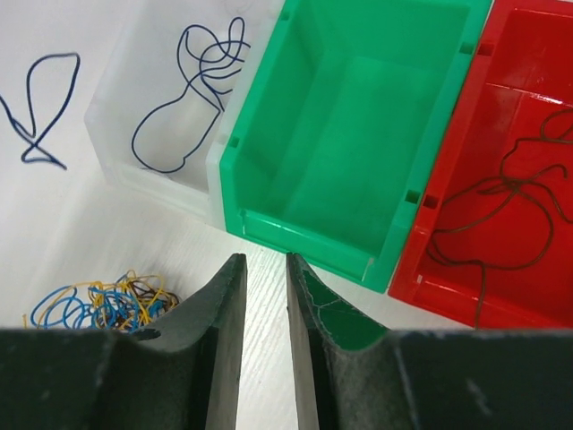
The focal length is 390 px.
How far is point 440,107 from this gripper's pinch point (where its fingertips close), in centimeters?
13.8

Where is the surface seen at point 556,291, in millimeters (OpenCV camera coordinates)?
(172, 49, 253)

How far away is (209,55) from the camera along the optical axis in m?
0.350

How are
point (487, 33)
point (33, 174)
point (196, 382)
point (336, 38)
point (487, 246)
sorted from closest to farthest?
point (196, 382)
point (487, 33)
point (487, 246)
point (336, 38)
point (33, 174)

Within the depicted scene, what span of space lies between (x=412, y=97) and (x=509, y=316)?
16.8 centimetres

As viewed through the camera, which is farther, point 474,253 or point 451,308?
point 474,253

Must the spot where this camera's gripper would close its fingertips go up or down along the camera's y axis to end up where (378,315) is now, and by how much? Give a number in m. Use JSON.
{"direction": "down", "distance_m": 0.055}

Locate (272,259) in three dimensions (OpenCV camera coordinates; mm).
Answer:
(-11, 35, 306)

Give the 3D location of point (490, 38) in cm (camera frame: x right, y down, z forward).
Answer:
(11.0, -9.6, 21.4)

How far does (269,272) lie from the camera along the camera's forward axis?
305 millimetres

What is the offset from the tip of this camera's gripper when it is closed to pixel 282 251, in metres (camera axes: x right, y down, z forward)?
(0.006, 0.008, 0.122)

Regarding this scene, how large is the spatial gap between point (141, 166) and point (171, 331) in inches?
11.65

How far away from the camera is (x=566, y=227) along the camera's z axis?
0.256 m

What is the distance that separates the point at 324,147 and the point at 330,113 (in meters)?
0.029

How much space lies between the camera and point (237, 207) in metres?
0.265

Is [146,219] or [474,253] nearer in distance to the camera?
[474,253]

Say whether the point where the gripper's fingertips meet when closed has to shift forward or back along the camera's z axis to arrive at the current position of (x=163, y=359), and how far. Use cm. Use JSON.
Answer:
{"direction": "back", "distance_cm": 10.7}

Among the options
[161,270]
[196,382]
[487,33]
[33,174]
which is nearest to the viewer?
[196,382]

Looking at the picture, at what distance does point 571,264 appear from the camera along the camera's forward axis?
0.828 ft

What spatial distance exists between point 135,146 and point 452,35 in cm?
25.3

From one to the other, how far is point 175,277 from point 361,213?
16.3 cm

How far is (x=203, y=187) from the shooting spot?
12.91 inches

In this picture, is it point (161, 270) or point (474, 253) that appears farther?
point (161, 270)

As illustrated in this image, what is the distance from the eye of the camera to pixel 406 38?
266 millimetres

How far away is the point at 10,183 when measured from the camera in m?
0.391

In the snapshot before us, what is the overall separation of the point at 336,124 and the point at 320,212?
72 millimetres

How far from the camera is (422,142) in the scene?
0.216 metres
